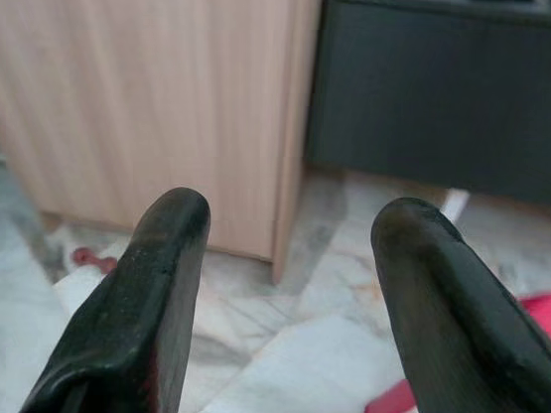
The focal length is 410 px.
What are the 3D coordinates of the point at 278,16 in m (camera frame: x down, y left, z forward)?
(-0.234, -0.003, 0.492)

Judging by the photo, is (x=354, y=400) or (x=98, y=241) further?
(x=98, y=241)

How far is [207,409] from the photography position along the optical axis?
0.71 meters

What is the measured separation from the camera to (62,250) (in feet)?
2.99

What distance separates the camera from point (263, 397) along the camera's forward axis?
0.73 metres

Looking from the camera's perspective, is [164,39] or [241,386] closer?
[164,39]

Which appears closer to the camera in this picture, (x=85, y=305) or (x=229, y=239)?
(x=85, y=305)

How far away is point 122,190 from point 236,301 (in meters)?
0.33

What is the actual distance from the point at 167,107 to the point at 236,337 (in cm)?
46.3

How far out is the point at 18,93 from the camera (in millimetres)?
667

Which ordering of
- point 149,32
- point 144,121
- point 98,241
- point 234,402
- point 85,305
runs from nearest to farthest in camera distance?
point 85,305 → point 149,32 → point 144,121 → point 234,402 → point 98,241

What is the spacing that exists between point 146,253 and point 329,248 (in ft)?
3.04

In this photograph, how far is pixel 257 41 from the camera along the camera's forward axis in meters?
0.52

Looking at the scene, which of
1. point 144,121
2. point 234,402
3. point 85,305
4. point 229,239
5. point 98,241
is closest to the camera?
point 85,305

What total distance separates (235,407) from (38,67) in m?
0.66

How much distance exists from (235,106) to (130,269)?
0.56m

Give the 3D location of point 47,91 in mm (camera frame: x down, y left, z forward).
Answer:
(-190, 378, 651)

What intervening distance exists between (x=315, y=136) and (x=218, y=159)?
0.745ft

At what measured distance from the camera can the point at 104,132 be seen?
687mm

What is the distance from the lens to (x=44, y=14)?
1.821 feet

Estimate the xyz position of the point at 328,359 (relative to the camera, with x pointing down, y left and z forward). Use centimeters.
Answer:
(29.9, -10.2, 78.8)

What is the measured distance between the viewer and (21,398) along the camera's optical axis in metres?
0.70

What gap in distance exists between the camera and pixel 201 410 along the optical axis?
704 mm
